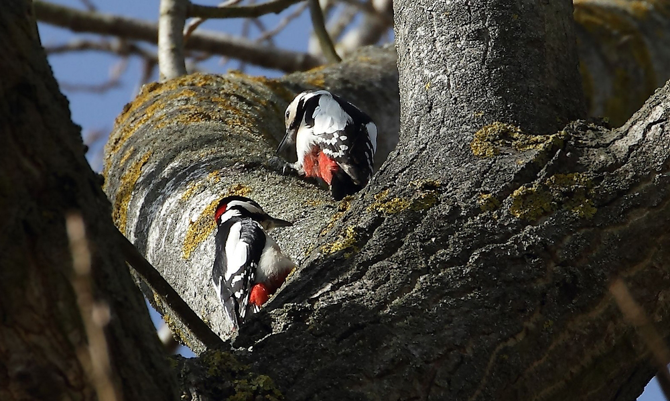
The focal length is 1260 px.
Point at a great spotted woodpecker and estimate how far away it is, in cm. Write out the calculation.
Pixel: (246, 257)
Edges: (237, 328), (244, 197)
Apparent size = √((244 − 237)² + (328 − 197)²) = 131 px
Physical size ≈ 21.1 cm
Distance from the camera = focal length × physical size / apparent size = 1260 × 21.1 / 131 = 202.9 cm
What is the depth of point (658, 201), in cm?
153.1
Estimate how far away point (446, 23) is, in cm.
178.2
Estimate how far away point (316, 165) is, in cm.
249.7
